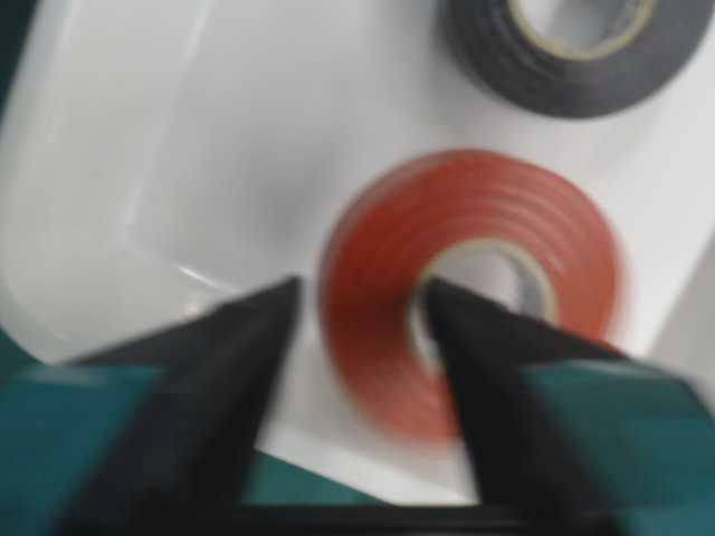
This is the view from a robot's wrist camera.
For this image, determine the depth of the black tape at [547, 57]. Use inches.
7.1in
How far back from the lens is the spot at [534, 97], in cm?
18.5cm
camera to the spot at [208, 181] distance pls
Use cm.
20.7cm
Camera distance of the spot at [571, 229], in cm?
14.6cm
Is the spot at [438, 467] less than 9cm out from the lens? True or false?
false
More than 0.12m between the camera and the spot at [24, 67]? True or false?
true
